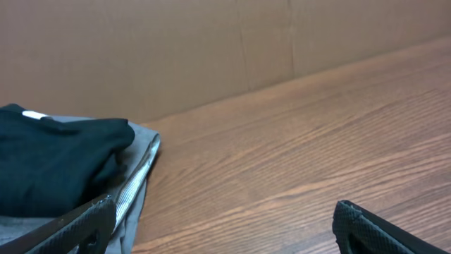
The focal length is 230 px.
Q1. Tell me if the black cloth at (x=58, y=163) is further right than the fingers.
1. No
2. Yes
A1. 1

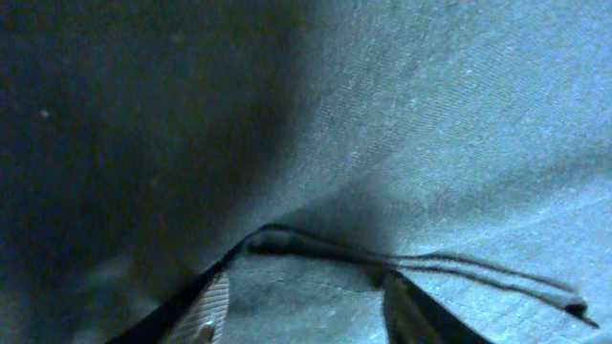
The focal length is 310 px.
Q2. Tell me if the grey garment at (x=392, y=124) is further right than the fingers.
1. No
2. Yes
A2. 2

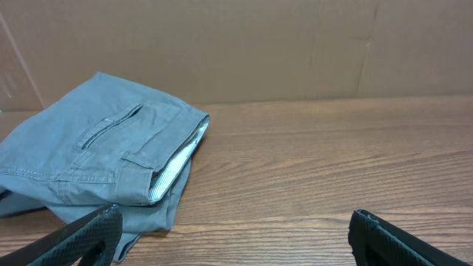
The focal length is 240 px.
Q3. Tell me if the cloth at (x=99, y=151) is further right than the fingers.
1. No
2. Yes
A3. 1

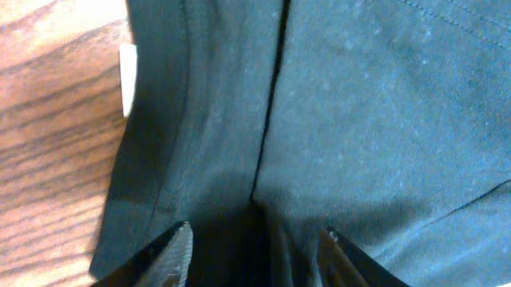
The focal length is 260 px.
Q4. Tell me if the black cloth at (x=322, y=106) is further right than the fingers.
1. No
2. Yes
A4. 2

